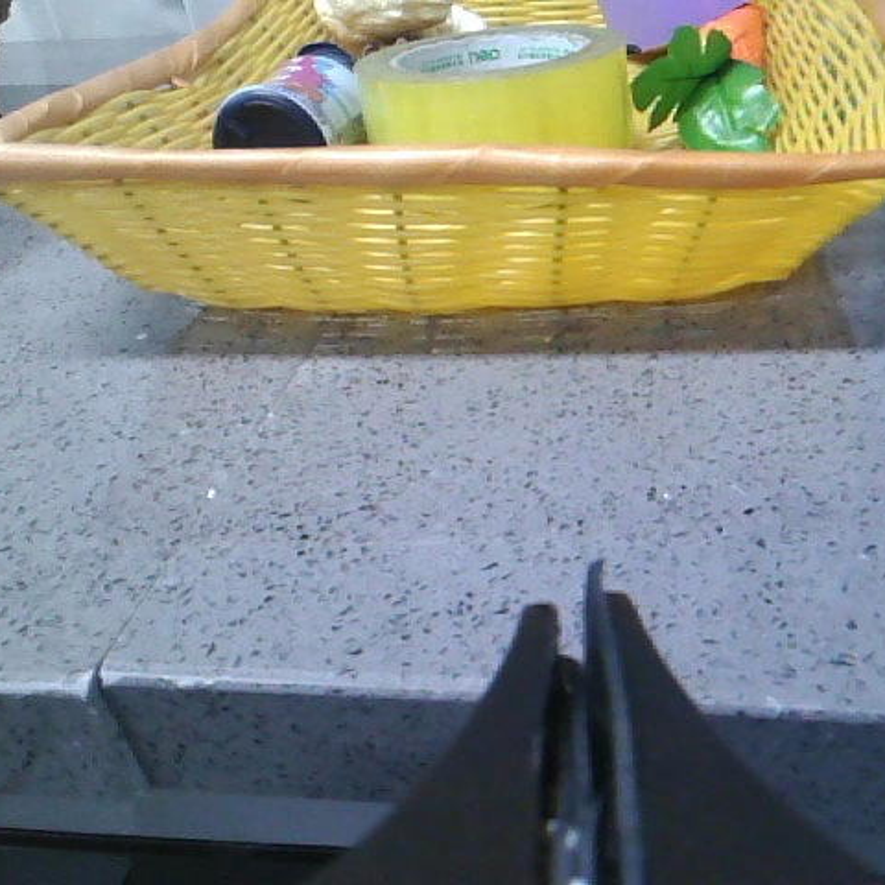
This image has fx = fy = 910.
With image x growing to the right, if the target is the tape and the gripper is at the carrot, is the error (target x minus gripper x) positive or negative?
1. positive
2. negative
2. negative
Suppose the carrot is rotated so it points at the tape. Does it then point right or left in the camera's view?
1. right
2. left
2. left
